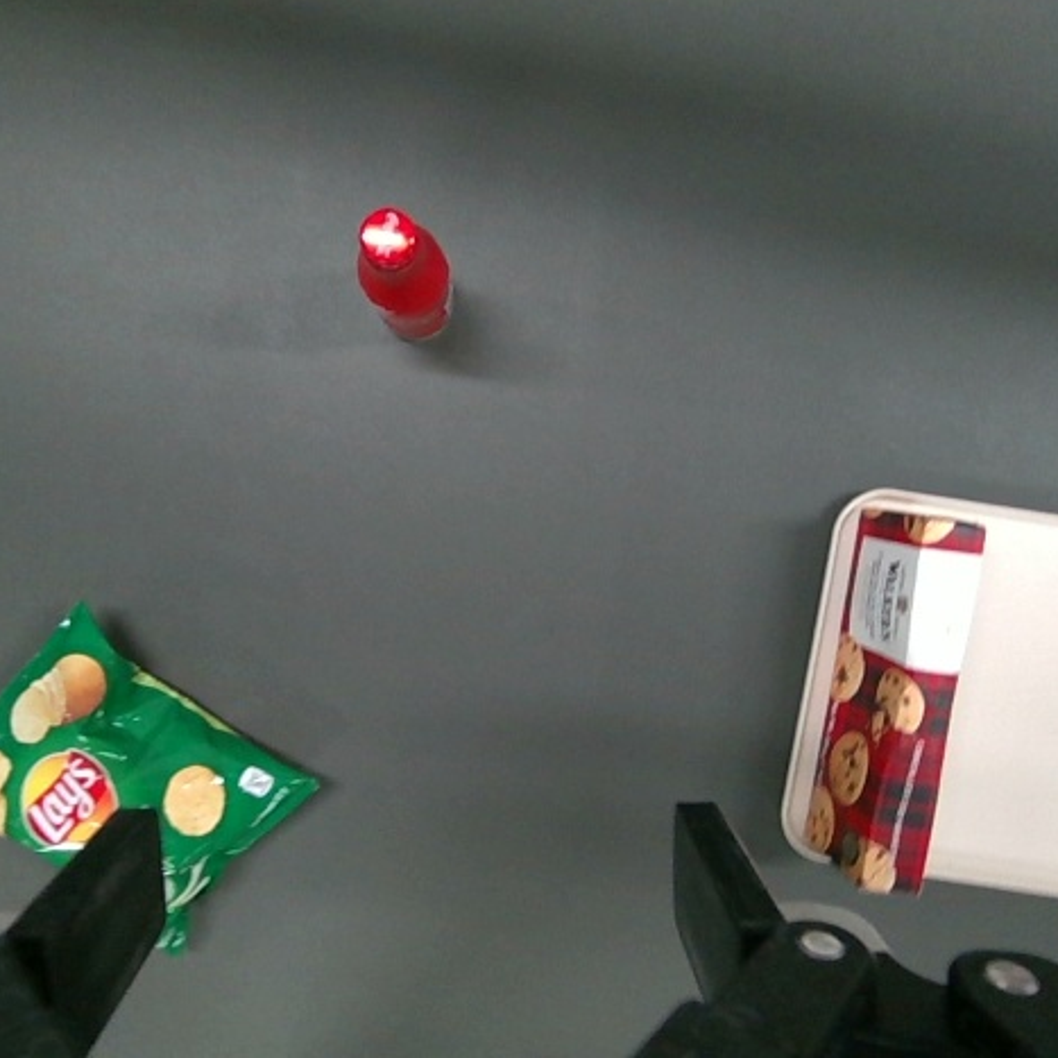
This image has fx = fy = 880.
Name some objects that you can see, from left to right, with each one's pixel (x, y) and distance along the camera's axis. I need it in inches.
- red bottle: [402, 266]; 16.7 in
- red cookie package: [909, 603]; 20.7 in

